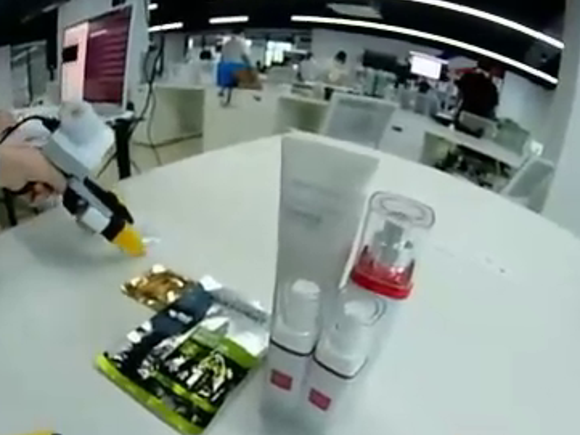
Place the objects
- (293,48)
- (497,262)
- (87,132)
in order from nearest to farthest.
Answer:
(87,132) → (497,262) → (293,48)

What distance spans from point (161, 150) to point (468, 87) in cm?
365.7

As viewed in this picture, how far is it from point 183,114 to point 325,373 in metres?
3.814

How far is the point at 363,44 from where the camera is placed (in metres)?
4.862

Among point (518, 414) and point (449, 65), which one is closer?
point (518, 414)

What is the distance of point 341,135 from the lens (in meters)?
1.890

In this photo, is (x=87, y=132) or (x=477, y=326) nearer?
(x=87, y=132)

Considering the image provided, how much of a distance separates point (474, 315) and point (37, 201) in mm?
553

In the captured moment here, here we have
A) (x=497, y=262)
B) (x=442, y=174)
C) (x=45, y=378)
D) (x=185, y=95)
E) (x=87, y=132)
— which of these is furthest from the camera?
(x=185, y=95)

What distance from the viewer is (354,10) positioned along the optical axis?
4.686 metres

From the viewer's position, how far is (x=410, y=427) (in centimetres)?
22.5

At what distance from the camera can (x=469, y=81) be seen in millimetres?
3570

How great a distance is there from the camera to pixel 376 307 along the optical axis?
171 mm

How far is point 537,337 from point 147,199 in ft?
2.115

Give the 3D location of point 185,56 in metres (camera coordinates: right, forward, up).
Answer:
(-1.560, 4.906, 2.673)

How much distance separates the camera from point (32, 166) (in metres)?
0.286

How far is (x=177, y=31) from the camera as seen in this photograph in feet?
15.443

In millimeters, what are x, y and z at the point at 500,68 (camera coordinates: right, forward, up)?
(3291, 4222, 2490)

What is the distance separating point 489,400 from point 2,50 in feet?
18.007

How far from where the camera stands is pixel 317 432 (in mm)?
206

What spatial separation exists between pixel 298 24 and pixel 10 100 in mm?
4449

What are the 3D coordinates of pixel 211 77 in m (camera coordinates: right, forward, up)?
(-0.707, 3.052, 1.382)

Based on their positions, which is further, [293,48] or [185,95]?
[293,48]
